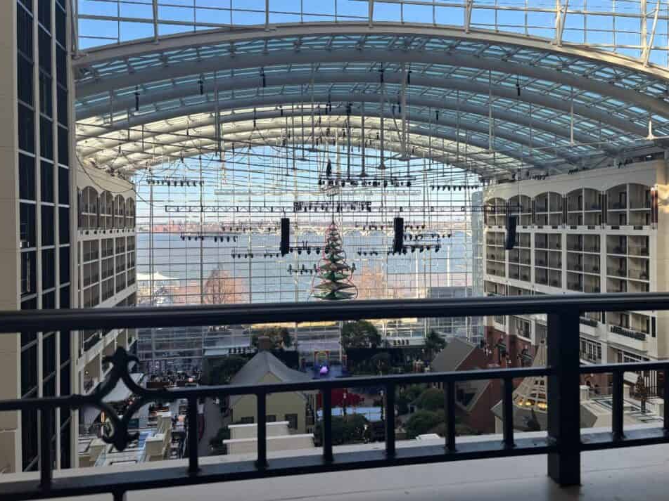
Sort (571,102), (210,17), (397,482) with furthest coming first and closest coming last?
(571,102) → (210,17) → (397,482)

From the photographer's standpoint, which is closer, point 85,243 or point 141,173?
point 85,243

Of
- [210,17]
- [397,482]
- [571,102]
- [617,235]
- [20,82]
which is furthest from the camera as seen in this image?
[617,235]

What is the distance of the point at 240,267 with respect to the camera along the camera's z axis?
86.1 feet

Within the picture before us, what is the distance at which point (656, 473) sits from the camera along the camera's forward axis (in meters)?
1.53

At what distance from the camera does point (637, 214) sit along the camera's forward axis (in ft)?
61.3

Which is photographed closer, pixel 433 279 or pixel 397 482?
pixel 397 482

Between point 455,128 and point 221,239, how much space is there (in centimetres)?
1012

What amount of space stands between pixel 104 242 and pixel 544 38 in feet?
47.5

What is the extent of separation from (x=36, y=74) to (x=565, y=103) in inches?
530

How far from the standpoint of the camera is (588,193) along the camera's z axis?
21.0m

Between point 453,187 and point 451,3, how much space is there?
10267mm

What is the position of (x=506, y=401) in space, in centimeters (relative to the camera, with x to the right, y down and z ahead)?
(41, 36, 142)

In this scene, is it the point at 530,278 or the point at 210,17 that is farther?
the point at 530,278

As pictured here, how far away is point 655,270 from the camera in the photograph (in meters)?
17.3

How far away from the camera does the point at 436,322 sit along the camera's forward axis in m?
25.0

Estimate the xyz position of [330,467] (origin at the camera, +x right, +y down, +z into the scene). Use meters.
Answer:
(-0.01, 0.46, 1.28)

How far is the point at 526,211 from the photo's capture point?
24.8 metres

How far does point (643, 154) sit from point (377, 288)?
1231 centimetres

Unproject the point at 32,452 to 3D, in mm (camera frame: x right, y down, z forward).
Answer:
(-3119, 2082, 6191)

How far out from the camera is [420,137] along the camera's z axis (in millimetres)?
24409

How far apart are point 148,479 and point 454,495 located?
27.1 inches

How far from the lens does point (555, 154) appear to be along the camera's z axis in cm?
2103
